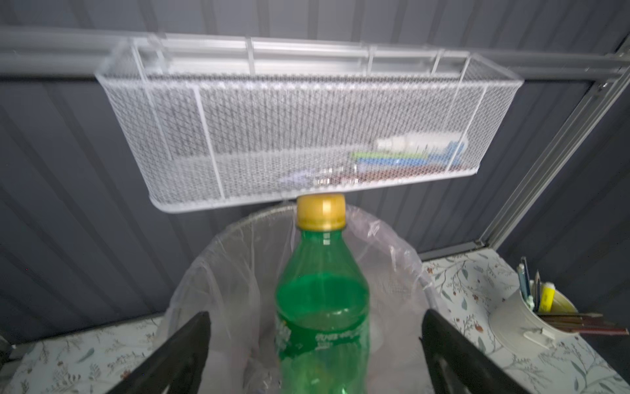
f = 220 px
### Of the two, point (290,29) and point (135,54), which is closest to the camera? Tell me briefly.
point (135,54)

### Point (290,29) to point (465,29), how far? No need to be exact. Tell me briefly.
Straight line: 10 in.

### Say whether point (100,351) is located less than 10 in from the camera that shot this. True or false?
false

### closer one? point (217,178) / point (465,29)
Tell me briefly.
The nearer one is point (217,178).

